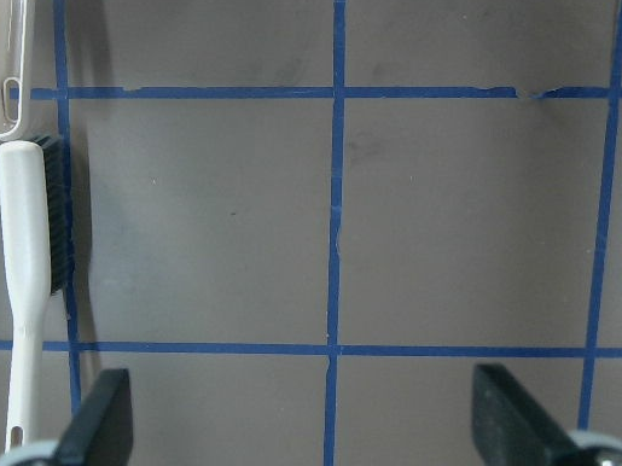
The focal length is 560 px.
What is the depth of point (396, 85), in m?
0.484
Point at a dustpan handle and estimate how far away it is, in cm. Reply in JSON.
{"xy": [9, 52], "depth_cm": 45.5}
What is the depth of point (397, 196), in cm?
49.9
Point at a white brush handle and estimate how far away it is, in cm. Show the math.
Location: (19, 158)
Opposite edges: (21, 141), (31, 440)
Apparent span = √((31 − 21)² + (440 − 141)²) = 299 px
True span ≈ 24.6 cm
Distance = focal length × true span ÷ apparent span = 560 × 24.6 ÷ 299 = 46.1 cm
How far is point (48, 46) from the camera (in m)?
0.489
